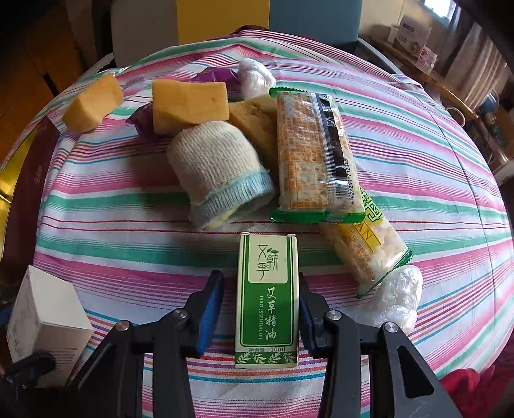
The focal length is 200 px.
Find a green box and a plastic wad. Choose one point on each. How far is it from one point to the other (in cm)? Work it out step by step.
Green box: at (268, 299), depth ≈ 9.3 cm
Plastic wad: at (396, 297), depth ≈ 8.3 cm
Difference across the image ≈ 7.1 cm
Depth difference = 9.3 − 8.3 = 1.0 cm
Total distance = √(difference across the image² + depth difference²) = √(7.1² + 1.0²) = 7.2 cm
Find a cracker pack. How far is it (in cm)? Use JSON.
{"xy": [313, 158], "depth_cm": 11.0}
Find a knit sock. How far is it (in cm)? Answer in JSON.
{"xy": [218, 173], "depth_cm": 10.8}
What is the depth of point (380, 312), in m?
0.083
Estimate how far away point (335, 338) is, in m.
0.064
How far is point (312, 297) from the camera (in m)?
0.094
